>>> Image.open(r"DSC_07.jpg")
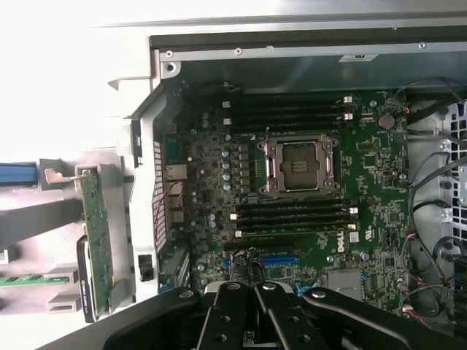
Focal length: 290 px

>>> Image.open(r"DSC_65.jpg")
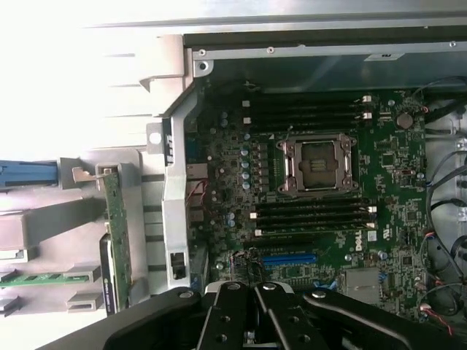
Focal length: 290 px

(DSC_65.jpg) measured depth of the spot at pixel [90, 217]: 0.360 meters
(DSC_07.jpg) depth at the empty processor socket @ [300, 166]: 0.357 meters
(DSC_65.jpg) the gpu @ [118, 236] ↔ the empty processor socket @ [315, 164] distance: 0.247 meters
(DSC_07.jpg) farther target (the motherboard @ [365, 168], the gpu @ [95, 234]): The motherboard
